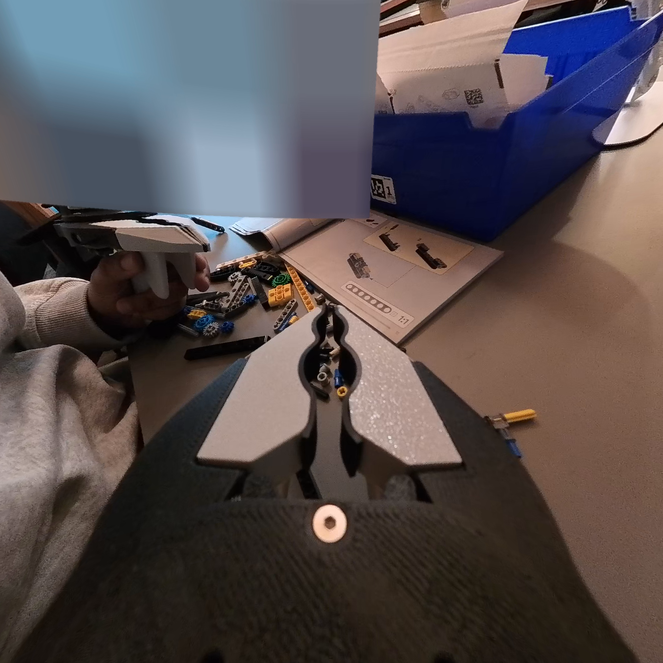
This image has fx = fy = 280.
[request] How much distance separates the camera from the point at (543, 73)? Use cm.
[reply] 18.7 cm
[request] Which one is deeper in the image, the long black lego beam at (226, 347) or the point at (458, 142)?
[reply] the long black lego beam at (226, 347)
[request] Relative to the camera, is the point at (656, 471) nearer than the point at (396, 516)? Answer yes or no.
[reply] no
[request] What distance separates the point at (4, 362) from the long black lego beam at (226, 347)? Use cm.
[reply] 16.3 cm
[request] i need the depth for the point at (4, 362)
Use cm.
[reply] 21.5 cm
[request] So how far away from us is the point at (328, 352) in this picture? Use cm.
[reply] 21.9 cm
[request] Not the pixel distance, the real one: how far is the point at (543, 73) from the point at (329, 405)? Use cm.
[reply] 26.7 cm
[request] What distance is the point at (329, 405) from the camera at? Use cm.
[reply] 19.3 cm
